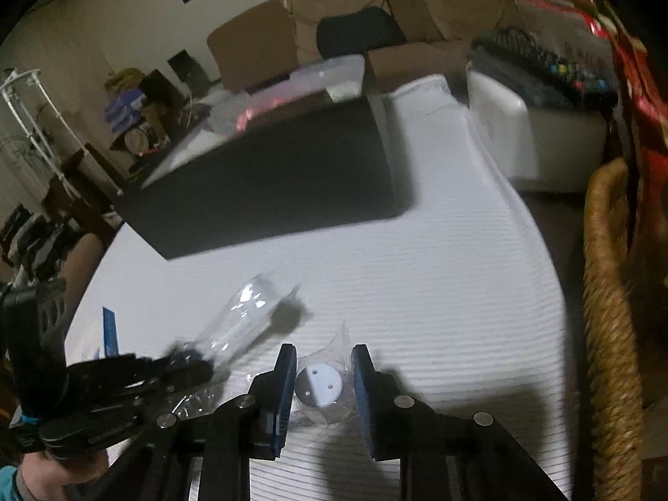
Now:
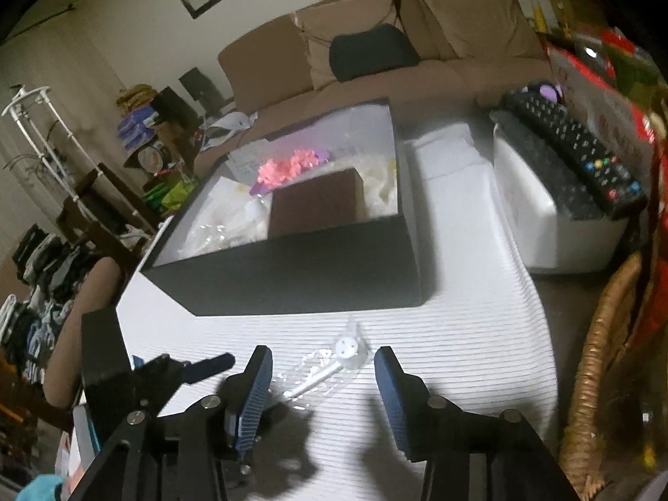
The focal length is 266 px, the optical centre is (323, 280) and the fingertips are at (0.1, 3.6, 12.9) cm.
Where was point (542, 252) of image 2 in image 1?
[520, 157]
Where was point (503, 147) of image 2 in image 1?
[474, 77]
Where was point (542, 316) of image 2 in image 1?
[533, 226]
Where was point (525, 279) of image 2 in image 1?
[508, 191]
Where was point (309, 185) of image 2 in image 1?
[282, 108]
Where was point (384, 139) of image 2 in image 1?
[356, 74]
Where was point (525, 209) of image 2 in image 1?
[497, 117]
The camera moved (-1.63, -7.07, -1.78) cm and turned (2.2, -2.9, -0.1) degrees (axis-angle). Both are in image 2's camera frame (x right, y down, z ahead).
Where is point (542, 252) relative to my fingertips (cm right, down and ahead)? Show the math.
Same point in image 1: (520, 157)
Lens distortion: too large to triangulate
Depth by eye ≈ 16.9 cm
Right of the camera ≈ 18.7 cm
Down from the camera ≈ -2.4 cm
Offset = (right, down, depth) - fingertips = (18.7, -2.4, 16.9) - (0.1, 3.6, 12.9) = (18.6, -6.0, 4.0) cm
If I closed now, would that point be between the fingertips? no
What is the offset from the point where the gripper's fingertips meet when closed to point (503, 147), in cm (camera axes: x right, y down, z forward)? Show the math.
Same point in image 1: (474, 77)
Lens distortion: too large to triangulate
Depth by eye ≈ 20.0 cm
Right of the camera ≈ 18.4 cm
Down from the camera ≈ -13.5 cm
Offset = (right, down, depth) - fingertips = (18.4, -13.5, 20.0) - (0.1, 3.6, 12.9) = (18.3, -17.1, 7.1) cm
If I closed now, would that point be between the fingertips? no
